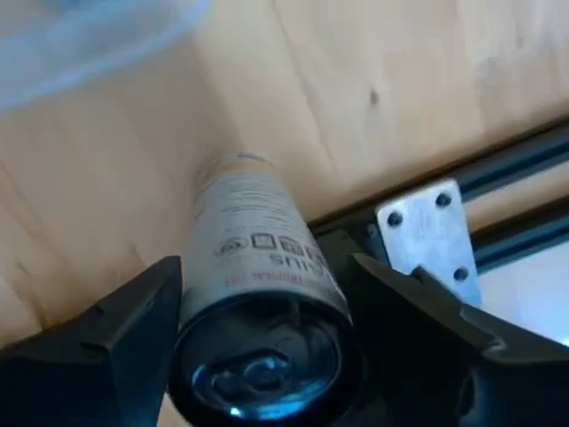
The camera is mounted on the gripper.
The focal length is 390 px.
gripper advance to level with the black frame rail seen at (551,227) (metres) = 0.136
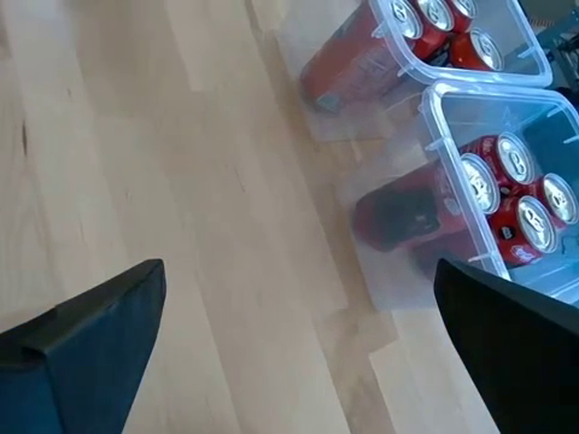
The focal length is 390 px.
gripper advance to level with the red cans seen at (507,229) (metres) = 0.226
